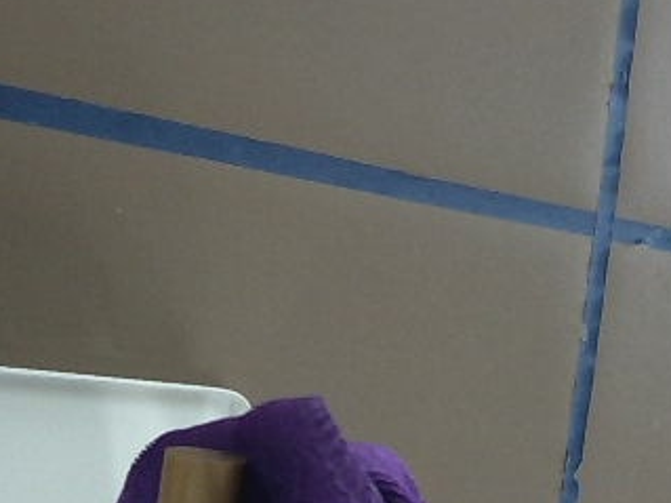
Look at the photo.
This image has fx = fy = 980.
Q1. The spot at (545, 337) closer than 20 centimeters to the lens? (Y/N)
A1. N

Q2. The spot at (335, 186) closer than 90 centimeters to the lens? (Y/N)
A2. Y

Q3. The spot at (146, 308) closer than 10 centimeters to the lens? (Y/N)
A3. N

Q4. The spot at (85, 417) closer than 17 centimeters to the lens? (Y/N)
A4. N

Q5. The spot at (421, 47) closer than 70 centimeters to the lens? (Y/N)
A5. Y

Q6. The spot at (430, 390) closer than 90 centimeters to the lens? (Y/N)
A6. Y

